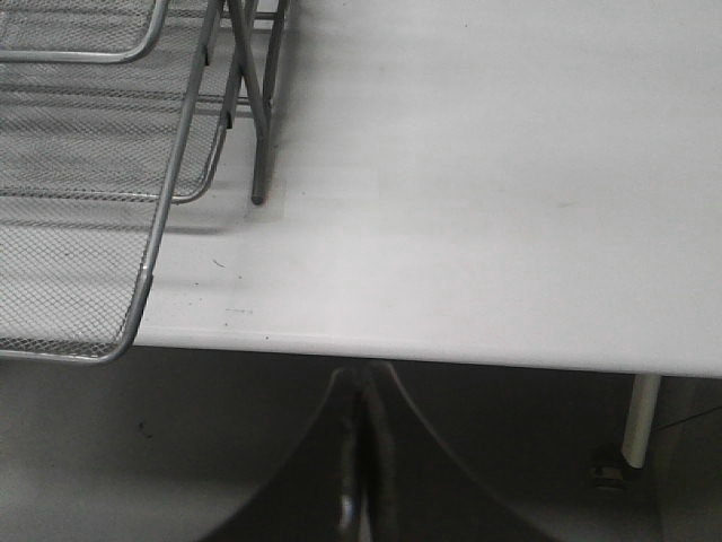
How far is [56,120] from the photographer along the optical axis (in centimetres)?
47.4

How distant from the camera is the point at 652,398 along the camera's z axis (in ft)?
2.786

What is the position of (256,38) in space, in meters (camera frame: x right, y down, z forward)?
(-0.091, -0.197, 0.504)

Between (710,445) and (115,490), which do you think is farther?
(115,490)

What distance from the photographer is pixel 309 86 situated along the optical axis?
49.3cm

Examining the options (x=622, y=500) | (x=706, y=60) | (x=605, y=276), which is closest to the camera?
(x=605, y=276)

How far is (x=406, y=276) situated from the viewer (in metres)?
0.413

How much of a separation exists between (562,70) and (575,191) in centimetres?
12.4

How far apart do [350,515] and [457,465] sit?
18 millimetres

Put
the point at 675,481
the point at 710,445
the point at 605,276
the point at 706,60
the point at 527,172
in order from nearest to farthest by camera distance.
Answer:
the point at 605,276, the point at 527,172, the point at 706,60, the point at 710,445, the point at 675,481

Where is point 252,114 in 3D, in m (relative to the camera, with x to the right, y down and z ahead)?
(-0.090, -0.123, 0.478)

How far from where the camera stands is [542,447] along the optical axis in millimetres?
1013

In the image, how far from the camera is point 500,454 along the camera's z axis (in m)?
1.012

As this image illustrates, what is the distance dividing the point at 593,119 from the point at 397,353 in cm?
26.1

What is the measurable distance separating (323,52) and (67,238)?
0.270 meters

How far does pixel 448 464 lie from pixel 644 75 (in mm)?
509

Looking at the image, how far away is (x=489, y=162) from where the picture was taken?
0.453 m

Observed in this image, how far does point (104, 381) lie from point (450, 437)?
0.683 meters

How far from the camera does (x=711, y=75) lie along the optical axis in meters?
0.484

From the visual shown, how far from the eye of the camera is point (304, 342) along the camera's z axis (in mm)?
395

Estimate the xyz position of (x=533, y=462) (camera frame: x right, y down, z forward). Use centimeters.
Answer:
(31.5, 36.6, 100.3)

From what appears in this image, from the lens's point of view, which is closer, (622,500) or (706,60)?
(706,60)

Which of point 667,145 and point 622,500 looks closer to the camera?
point 667,145
